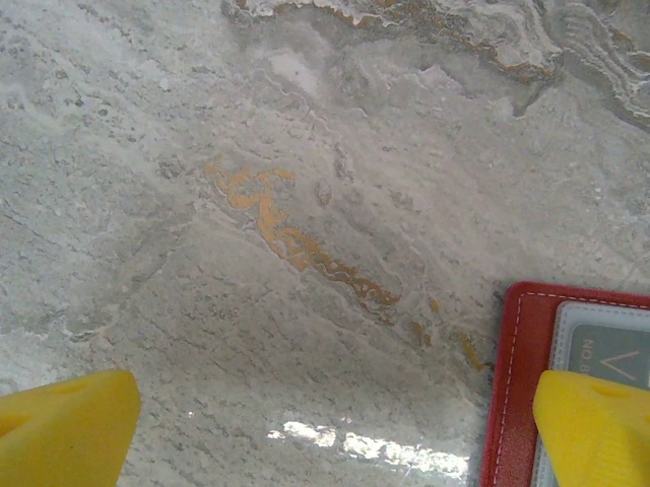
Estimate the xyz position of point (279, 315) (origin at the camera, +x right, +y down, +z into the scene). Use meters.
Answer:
(-0.015, 0.022, 0.122)

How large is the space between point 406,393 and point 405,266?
0.039 m

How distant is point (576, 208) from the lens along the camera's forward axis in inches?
4.67

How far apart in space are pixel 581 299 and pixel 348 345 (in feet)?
0.232

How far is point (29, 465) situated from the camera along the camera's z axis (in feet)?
0.206

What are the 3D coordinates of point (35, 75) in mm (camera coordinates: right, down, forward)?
(-92, -53, 123)

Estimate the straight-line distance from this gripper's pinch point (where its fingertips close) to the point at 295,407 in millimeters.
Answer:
36

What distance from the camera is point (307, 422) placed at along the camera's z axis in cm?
12.3

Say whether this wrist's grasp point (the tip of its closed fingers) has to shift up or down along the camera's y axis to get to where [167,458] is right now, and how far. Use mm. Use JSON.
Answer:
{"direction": "down", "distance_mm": 32}

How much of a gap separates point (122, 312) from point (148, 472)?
5.1 centimetres

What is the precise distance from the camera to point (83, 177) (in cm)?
12.3

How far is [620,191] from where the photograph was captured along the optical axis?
0.387ft

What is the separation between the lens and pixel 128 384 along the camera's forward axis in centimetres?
9.0

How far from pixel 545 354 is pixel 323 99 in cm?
10.1

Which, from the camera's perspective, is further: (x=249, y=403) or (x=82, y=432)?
(x=249, y=403)

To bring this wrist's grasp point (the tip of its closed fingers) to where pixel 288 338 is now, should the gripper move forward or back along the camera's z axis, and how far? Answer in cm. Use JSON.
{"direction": "forward", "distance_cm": 2.9}

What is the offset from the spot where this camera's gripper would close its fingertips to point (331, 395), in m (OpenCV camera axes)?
(-0.001, 0.011, 0.029)

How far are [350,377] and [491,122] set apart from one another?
8.8 cm

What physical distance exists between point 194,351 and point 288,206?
0.176ft

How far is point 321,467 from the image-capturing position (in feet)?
0.403

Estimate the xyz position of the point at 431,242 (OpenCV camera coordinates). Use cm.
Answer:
(3.0, 0.0, 12.0)

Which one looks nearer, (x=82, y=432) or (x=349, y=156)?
(x=82, y=432)

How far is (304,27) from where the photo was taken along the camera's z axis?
0.120m

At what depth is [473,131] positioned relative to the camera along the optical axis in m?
0.119

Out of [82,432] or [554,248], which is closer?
[82,432]
